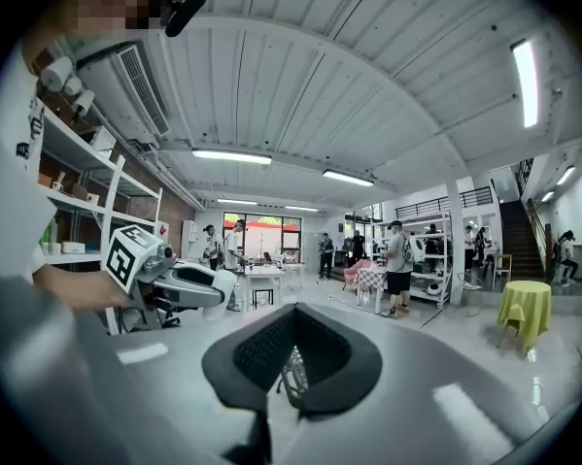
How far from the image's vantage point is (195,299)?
6.78 inches

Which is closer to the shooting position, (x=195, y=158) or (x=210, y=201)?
(x=195, y=158)

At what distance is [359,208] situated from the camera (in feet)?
15.561

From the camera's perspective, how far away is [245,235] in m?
4.937

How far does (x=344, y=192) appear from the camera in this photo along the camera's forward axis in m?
4.129

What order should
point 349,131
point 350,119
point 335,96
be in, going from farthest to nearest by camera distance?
point 349,131 → point 350,119 → point 335,96

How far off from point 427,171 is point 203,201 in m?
6.636

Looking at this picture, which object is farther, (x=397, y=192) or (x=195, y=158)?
(x=397, y=192)

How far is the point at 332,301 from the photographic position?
2922 mm

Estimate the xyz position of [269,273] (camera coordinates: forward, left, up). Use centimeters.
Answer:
(221.6, 33.2, -63.1)

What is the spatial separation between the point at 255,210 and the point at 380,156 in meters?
3.960

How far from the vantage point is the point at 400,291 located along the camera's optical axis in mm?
2144

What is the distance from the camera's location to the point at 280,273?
2240mm

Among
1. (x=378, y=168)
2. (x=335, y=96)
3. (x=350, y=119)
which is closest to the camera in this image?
(x=335, y=96)

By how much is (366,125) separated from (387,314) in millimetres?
2955

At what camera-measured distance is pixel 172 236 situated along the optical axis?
3419mm

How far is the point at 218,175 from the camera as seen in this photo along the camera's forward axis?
10.858 ft

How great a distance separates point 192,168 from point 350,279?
4.649 metres

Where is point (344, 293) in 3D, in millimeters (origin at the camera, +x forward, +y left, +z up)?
(3383, -1324, -1536)

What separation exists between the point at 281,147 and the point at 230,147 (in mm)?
875

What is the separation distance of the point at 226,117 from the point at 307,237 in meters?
4.121

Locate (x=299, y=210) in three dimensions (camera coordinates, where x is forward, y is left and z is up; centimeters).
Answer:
(498.6, -29.8, 76.8)

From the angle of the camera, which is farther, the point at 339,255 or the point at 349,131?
the point at 339,255
